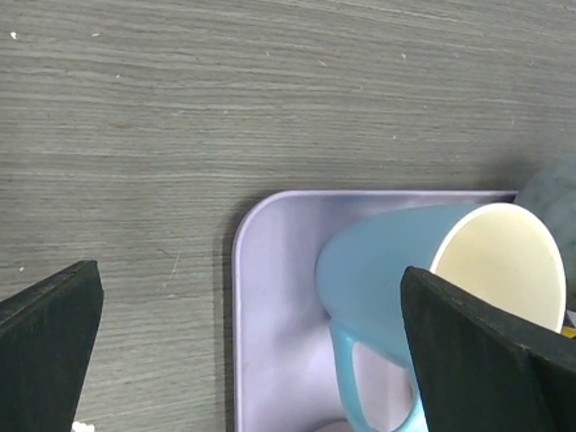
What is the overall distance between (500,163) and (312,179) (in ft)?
0.500

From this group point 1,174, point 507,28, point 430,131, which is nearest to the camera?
point 1,174

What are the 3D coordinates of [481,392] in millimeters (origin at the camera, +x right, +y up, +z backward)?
(36, -33, -98)

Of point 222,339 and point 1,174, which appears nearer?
point 1,174

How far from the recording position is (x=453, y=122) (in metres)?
0.347

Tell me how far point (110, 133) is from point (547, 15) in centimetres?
33.5

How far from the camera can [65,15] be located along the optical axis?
0.236 metres

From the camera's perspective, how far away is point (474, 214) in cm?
21.0

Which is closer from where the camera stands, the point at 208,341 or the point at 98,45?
the point at 98,45

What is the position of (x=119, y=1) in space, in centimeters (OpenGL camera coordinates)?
(-8.4, 10.6, -24.8)

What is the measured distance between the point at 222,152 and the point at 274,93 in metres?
0.046

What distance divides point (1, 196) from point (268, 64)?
0.503 feet

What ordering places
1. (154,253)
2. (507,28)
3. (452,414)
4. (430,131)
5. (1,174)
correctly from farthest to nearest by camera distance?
1. (507,28)
2. (430,131)
3. (154,253)
4. (1,174)
5. (452,414)

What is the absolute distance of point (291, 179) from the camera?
0.954 feet

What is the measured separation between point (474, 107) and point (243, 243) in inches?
7.66

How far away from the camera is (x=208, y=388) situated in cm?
26.8

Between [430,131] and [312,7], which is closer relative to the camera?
[312,7]

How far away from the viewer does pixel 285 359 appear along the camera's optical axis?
0.285 meters

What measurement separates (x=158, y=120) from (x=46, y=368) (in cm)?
17.1

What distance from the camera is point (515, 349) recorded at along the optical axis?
3.45 inches

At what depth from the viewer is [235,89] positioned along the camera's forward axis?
0.904ft

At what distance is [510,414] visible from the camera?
88 mm

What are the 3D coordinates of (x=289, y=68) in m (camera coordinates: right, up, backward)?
(0.000, 0.084, -0.290)
